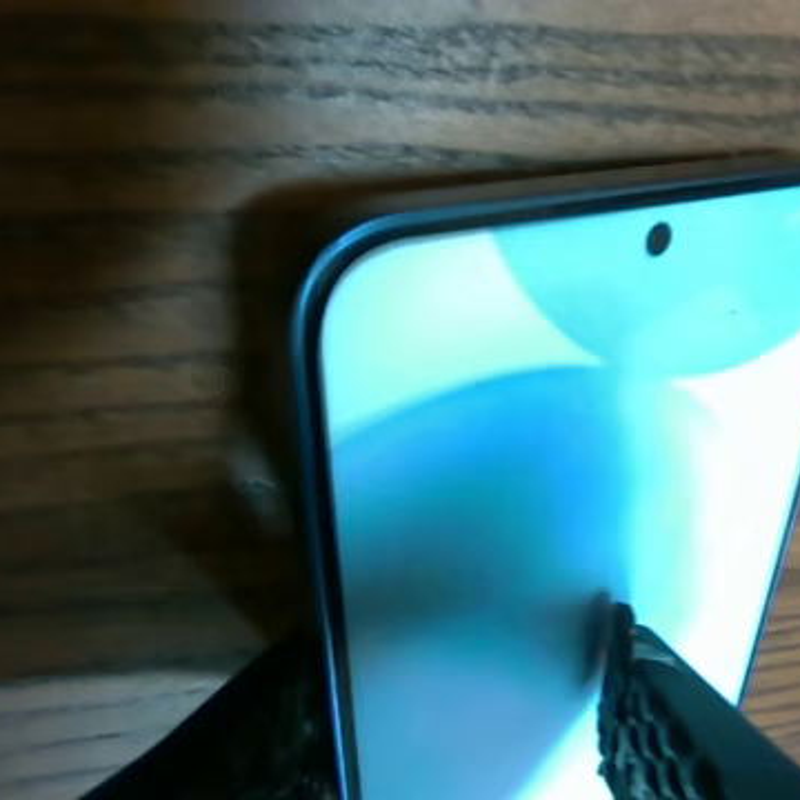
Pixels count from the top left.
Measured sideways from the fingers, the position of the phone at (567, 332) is 0.011 m to the right.
